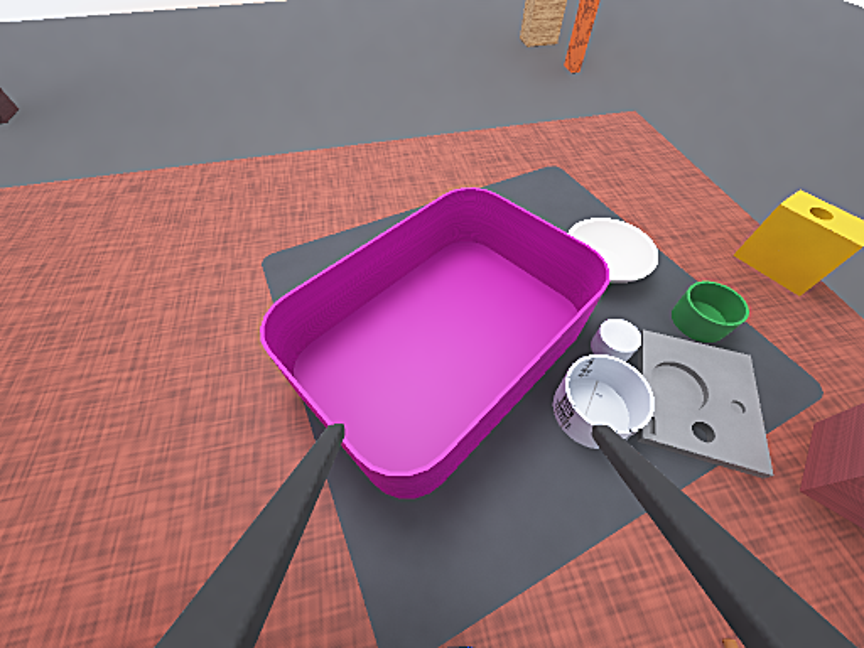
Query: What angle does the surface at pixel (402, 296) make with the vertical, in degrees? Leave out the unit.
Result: 90
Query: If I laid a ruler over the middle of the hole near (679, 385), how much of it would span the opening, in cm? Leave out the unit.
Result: 4.9
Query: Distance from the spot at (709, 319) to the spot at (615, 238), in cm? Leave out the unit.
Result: 14.1
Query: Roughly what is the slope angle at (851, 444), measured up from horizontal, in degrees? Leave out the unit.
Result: 90
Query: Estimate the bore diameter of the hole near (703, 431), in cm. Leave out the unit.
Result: 1.8
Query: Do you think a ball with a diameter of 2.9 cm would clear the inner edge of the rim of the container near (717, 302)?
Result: Yep.
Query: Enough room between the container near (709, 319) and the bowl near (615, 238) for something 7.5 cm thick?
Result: Nope.
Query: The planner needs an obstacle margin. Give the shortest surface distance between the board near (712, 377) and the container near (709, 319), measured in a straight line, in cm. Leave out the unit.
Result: 1.1
